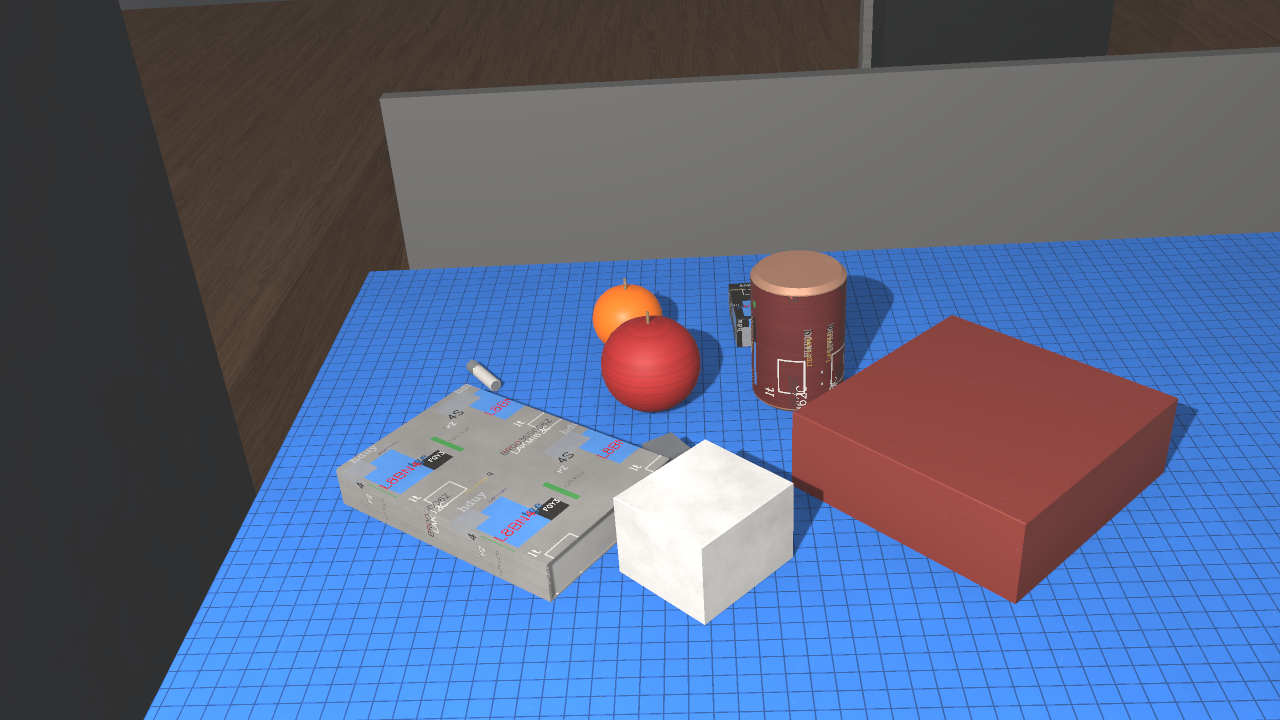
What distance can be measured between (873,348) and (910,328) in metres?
0.05

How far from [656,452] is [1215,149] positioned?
0.84 metres

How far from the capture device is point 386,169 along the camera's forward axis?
3371mm

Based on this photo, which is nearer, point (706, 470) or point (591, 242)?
point (706, 470)

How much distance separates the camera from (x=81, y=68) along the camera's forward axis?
1029 mm

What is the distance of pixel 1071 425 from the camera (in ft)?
2.62

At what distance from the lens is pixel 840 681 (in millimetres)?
698

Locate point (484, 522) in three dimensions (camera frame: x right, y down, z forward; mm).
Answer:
(-104, 109, 799)

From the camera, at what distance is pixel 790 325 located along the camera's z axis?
90.4 centimetres

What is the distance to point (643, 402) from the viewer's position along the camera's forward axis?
0.93m

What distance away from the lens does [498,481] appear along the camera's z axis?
2.750 ft

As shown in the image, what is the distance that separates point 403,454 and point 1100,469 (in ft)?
1.58

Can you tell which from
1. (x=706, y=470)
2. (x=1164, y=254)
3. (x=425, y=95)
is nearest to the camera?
(x=706, y=470)

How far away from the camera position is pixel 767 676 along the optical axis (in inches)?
27.77

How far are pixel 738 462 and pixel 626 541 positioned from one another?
0.295 ft

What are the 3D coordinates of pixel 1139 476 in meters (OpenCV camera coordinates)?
(0.342, 0.080, 0.818)

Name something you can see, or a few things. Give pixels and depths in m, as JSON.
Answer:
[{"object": "book", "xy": [499, 487], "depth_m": 0.832}, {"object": "box", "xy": [704, 529], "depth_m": 0.729}]

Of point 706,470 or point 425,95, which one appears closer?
point 706,470
